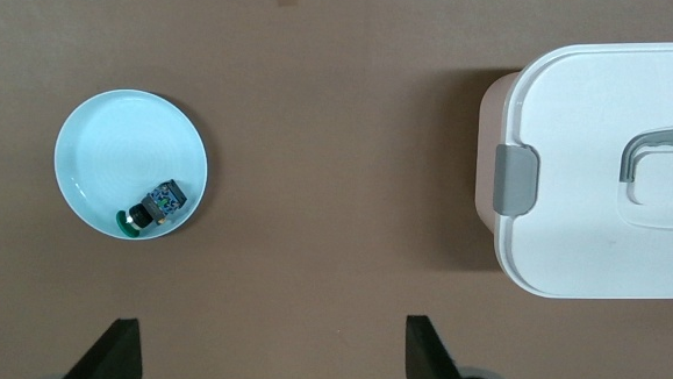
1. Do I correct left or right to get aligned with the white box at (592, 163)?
right
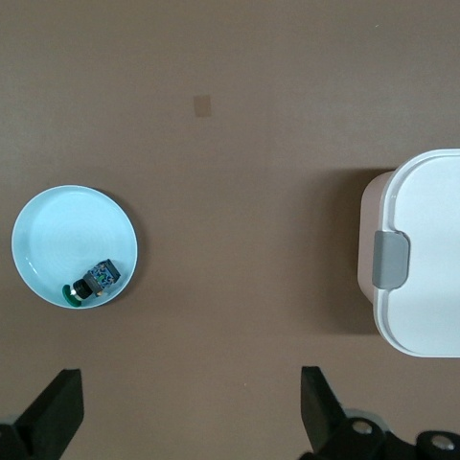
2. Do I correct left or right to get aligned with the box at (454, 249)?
right
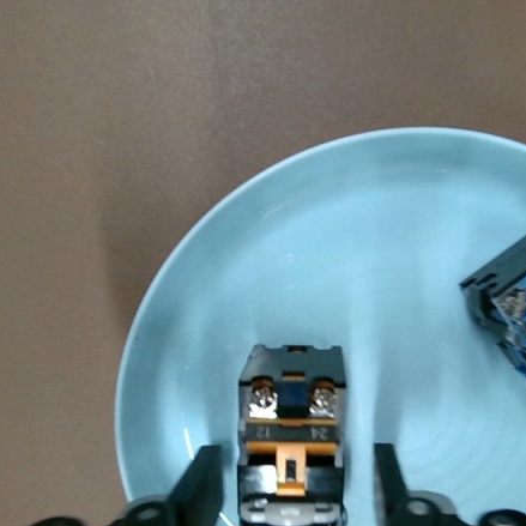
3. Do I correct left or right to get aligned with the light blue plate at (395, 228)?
right
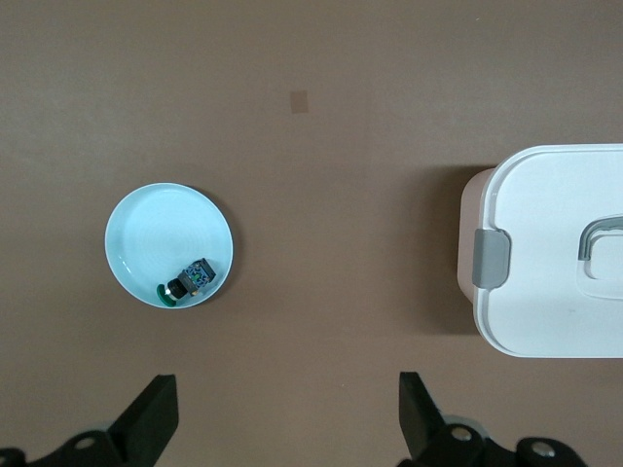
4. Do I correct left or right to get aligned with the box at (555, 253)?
right
